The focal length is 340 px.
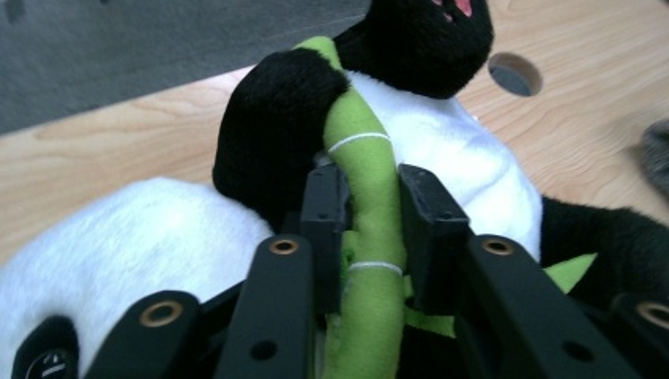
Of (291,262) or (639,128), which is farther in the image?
(639,128)

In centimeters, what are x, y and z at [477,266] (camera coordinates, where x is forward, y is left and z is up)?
(6.8, -2.8, -1.5)

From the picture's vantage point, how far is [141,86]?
996 mm

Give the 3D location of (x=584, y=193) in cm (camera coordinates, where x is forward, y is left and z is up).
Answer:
(24.3, -17.8, -0.3)

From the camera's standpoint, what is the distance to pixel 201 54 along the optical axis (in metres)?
1.082

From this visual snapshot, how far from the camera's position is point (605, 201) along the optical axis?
0.796 feet

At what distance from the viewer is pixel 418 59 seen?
0.410 ft

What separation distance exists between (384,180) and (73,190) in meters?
0.185

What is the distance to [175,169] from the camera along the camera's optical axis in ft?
0.671

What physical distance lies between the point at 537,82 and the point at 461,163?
0.225 meters

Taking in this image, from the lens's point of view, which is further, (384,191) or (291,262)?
(384,191)

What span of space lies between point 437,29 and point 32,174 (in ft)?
0.731

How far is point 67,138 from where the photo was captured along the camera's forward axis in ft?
0.666

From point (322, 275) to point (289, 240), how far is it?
12mm

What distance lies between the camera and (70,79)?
3.180 feet

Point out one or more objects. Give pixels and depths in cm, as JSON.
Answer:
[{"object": "green bamboo stalk", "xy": [368, 182], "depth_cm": 9.9}]

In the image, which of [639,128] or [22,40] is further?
[22,40]

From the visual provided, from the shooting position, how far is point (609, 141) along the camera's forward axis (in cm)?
26.9
